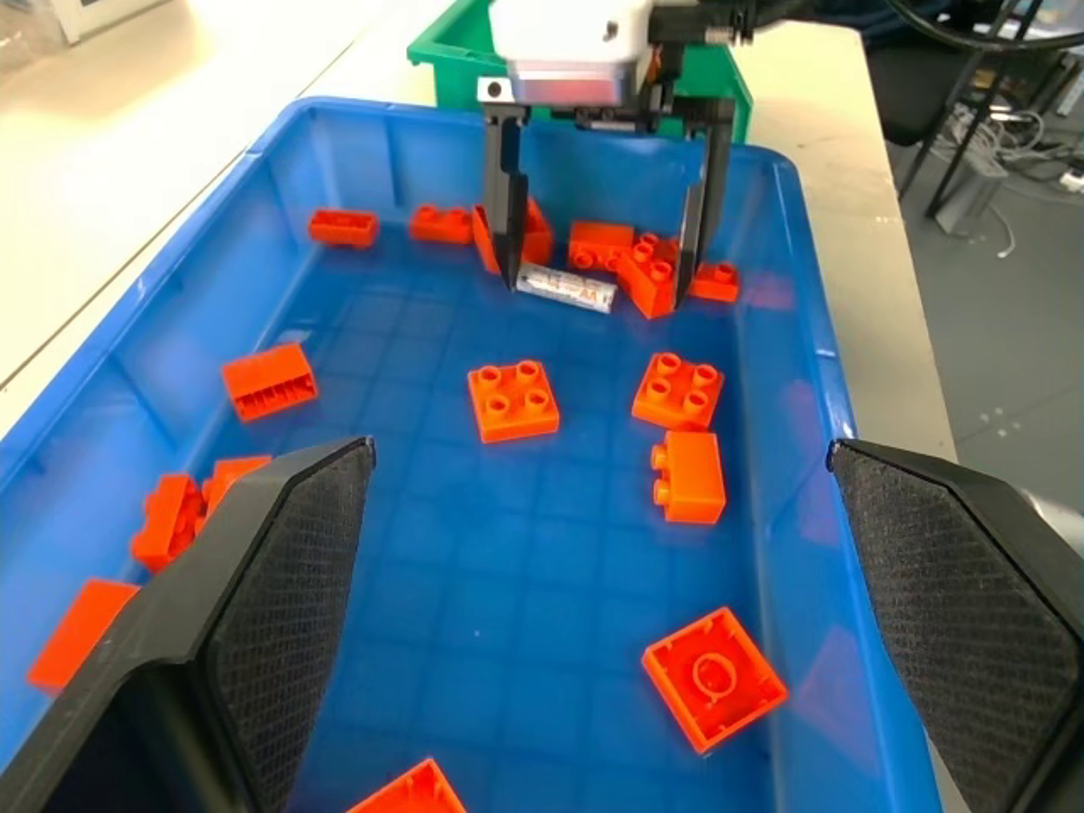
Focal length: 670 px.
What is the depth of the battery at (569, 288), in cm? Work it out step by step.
Physical span ≈ 4.3 cm
Edges: (519, 276), (611, 299)
Span in pixels = √((611 - 519)² + (299 - 276)²) = 95 px
Depth = focal length × physical span / span in pixels = 670 × 4.3 / 95 = 30.3 cm
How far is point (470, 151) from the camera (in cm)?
30.9
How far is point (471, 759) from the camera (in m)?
0.185
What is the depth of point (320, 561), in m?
0.078
